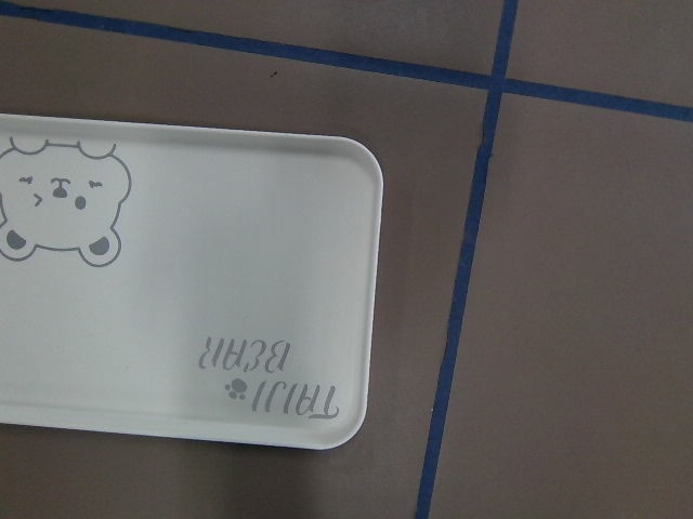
<question>Is pixel (x=46, y=199) less than 79 centimetres away from where the picture was taken? Answer in JSON.</question>
<answer>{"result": true}</answer>
<question>Is pixel (x=336, y=82) less than 30 centimetres away from where the picture was taken? Answer in JSON.</question>
<answer>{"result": false}</answer>
<question>Is pixel (x=195, y=132) less than 80 centimetres away from where the picture was taken? Answer in JSON.</question>
<answer>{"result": true}</answer>
<question>Is pixel (x=473, y=451) less than 90 centimetres away from where the picture was taken? Answer in JSON.</question>
<answer>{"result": true}</answer>
